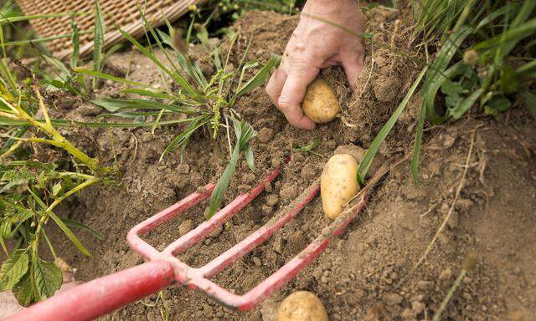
### Tell me the width of the weed at [193, 97] in the real world.
I'd say 246 millimeters.

### Tell me the width of the potato in hand at [320, 102] in the real world.
I'd say 48 millimeters.

### Tell me the width of the potato at [338, 184] in the real world.
I'd say 48 millimeters.

### Tell me the width of the green grass blade at [386, 130] in the real world.
I'd say 9 millimeters.

### Tell me the width of the metal fork prong at [219, 217] in the real world.
I'd say 15 millimeters.

